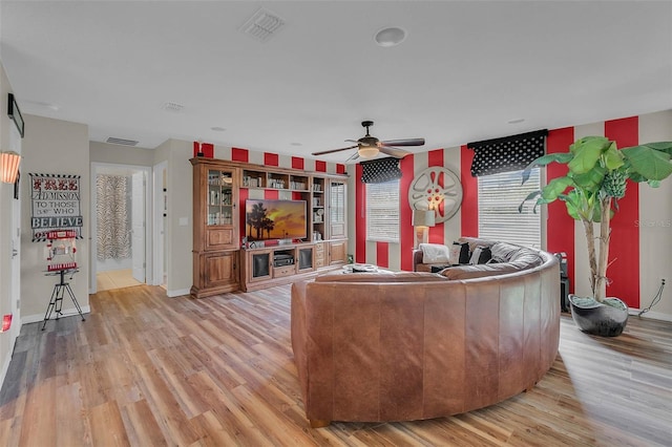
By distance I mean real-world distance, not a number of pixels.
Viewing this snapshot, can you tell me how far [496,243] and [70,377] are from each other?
16.0 ft

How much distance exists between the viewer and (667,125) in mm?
3705

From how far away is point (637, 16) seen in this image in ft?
6.34

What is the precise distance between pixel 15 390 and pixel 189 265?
2.84 metres

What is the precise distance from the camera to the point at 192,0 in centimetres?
176

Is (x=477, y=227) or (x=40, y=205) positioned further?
(x=477, y=227)

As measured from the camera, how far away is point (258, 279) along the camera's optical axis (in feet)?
17.7

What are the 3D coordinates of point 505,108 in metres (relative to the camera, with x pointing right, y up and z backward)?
(2.00, 1.35, -3.60)

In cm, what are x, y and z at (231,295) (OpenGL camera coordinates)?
(-171, -118, -501)

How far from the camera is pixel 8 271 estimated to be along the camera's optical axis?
107 inches

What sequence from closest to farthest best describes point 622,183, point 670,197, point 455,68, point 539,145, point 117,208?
point 455,68
point 622,183
point 670,197
point 539,145
point 117,208

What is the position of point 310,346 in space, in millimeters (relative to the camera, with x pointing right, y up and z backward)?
(-155, -743, -1839)

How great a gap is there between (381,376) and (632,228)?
166 inches

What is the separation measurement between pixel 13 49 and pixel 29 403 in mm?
2587

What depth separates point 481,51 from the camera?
2346 mm

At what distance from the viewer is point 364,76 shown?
2748 millimetres

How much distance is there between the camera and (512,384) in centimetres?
210

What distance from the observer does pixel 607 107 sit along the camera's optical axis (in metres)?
3.58

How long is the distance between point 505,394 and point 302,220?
472 cm

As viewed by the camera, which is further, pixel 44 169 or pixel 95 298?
pixel 95 298

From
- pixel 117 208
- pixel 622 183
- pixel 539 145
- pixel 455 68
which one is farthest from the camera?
pixel 117 208

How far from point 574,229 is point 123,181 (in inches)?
353

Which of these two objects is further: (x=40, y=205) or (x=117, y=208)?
(x=117, y=208)
